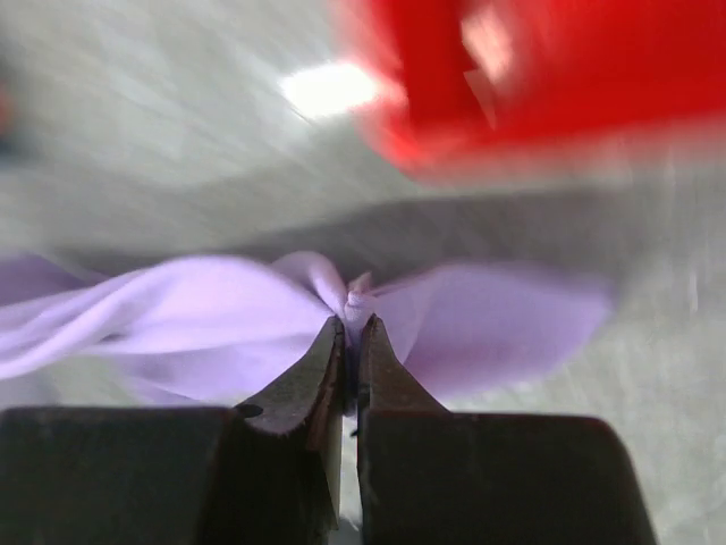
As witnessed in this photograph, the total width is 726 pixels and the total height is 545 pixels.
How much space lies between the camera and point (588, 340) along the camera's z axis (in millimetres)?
286

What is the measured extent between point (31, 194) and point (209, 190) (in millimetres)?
294

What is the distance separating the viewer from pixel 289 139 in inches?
12.95

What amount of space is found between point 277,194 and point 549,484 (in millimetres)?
344

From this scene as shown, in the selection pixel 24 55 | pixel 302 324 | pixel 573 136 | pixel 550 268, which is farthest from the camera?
pixel 24 55

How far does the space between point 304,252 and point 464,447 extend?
0.340 metres

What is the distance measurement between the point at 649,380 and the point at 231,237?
0.337 meters

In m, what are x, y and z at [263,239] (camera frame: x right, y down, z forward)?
(-0.092, -0.027, 0.380)

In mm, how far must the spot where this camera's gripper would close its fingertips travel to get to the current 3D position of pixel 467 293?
160

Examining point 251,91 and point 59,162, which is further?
point 59,162

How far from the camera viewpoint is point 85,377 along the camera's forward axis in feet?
2.141

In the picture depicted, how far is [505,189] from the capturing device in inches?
10.75

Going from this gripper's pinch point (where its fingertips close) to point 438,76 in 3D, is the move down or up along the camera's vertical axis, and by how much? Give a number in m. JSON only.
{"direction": "up", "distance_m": 0.116}

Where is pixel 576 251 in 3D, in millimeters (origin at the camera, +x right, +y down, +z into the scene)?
(124, -11, 268)

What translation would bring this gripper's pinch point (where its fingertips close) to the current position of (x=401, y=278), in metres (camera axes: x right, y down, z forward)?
(0.027, -0.012, 0.184)

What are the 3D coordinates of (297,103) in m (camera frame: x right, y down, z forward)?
(-0.052, -0.117, 0.314)

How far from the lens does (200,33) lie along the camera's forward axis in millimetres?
328

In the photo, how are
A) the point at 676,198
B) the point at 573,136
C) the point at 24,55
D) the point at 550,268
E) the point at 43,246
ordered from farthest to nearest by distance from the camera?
the point at 43,246 → the point at 24,55 → the point at 550,268 → the point at 676,198 → the point at 573,136

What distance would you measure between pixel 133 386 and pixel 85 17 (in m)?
0.430

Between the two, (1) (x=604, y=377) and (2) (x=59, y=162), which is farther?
(2) (x=59, y=162)

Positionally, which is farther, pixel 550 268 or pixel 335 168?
pixel 335 168

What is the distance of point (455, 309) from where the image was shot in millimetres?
297

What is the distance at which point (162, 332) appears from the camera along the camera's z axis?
0.407 metres

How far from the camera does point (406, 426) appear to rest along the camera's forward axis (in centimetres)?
3.2

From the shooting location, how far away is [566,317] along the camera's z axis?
0.281 m

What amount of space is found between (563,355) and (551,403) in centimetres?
4.7

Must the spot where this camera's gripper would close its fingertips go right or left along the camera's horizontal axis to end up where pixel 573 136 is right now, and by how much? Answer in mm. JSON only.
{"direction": "right", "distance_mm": 85}
